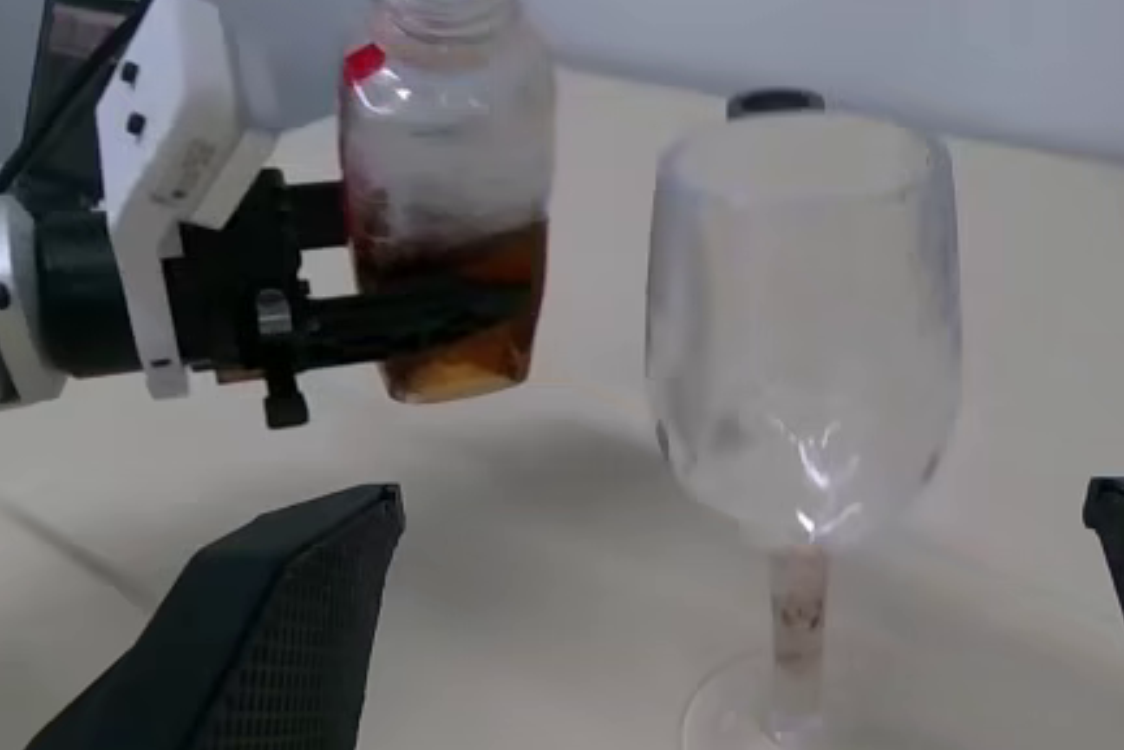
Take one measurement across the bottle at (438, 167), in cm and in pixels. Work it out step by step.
True size ≈ 5.8 cm
Edges: (342, 167), (552, 167)
Apparent size = 552 − 342 = 210 px
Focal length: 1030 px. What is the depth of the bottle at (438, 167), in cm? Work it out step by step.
Distance from the camera = focal length × true size ÷ apparent size = 1030 × 5.8 ÷ 210 = 28.4 cm
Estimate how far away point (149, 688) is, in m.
0.06
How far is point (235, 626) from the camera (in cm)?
6.9
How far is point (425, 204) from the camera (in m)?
0.28
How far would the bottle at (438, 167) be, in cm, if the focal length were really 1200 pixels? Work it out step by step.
Distance from the camera = focal length × true size ÷ apparent size = 1200 × 5.8 ÷ 210 = 33.1 cm
